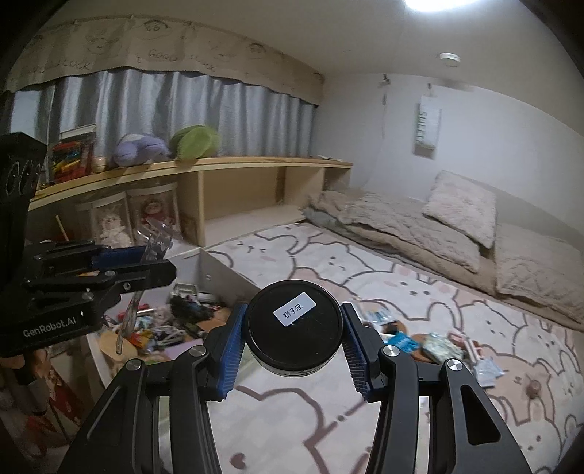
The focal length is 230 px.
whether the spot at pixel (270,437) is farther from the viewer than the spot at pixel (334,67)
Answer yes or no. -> no
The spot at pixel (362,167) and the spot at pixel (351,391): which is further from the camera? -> the spot at pixel (362,167)
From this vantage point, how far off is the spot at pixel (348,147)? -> about 132.3 cm
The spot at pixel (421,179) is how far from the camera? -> about 110.5 cm
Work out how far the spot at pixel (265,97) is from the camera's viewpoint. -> about 100.3 cm
